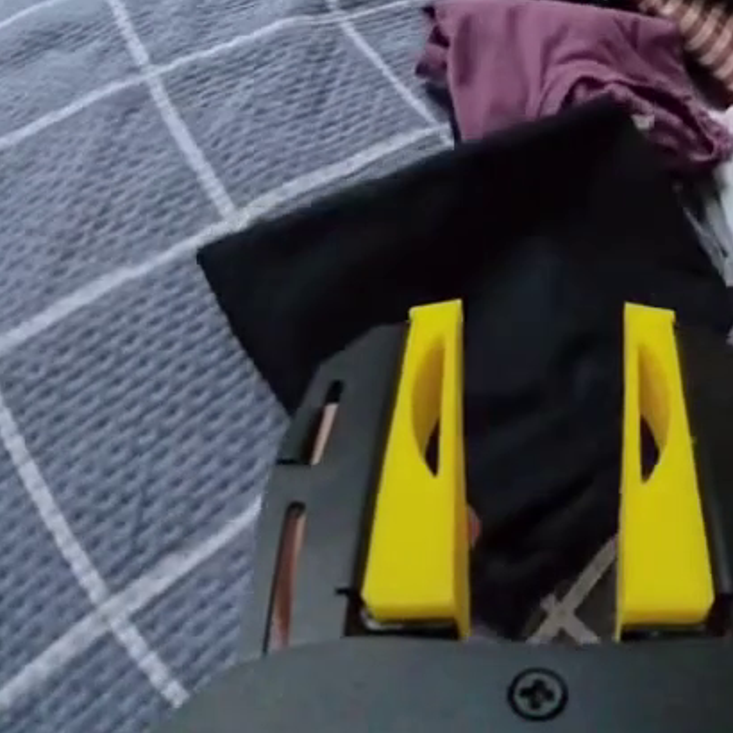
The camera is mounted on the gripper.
Operator: which one is more distant pixel (245, 546) or pixel (546, 261)
Robot: Pixel (546, 261) is further away.
Operator: At what distance from the camera does pixel (422, 197) appear?
Robot: I'd say 31.6 centimetres.
Operator: What distance is pixel (408, 129) from the camera at?
Robot: Its depth is about 38.5 centimetres.
